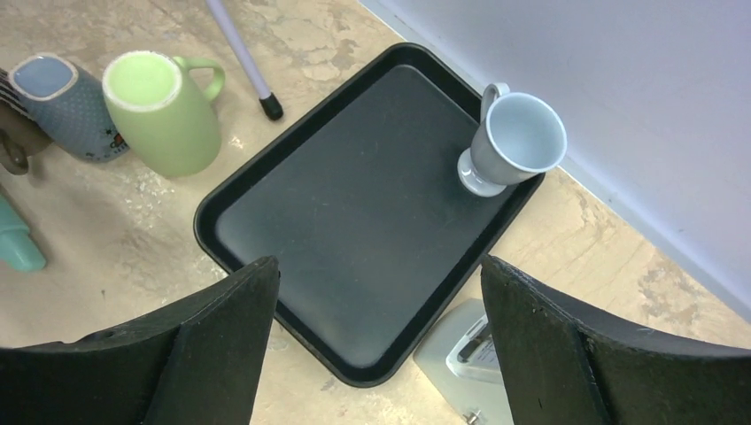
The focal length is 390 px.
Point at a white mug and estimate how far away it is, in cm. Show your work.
Location: (517, 150)
Endpoints: (498, 194), (534, 97)
Apparent size = sqrt((534 - 498)^2 + (194 - 97)^2) = 103 px
True size ≈ 11.2 cm
Depth = focal length * true size / apparent size = 390 * 11.2 / 103 = 42.4 cm
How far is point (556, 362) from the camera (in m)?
0.086
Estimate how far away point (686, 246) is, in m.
0.489
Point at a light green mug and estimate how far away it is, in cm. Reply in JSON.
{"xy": [163, 115], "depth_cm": 30.3}
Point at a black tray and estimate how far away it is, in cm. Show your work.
Location: (348, 201)
Endpoints: (292, 126), (460, 286)
Apparent size = sqrt((460 - 292)^2 + (286 - 126)^2) = 232 px
True size ≈ 23.9 cm
Depth = focal length * true size / apparent size = 390 * 23.9 / 232 = 40.2 cm
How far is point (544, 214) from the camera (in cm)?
46.1
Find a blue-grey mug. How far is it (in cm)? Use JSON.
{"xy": [61, 96], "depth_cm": 29.9}
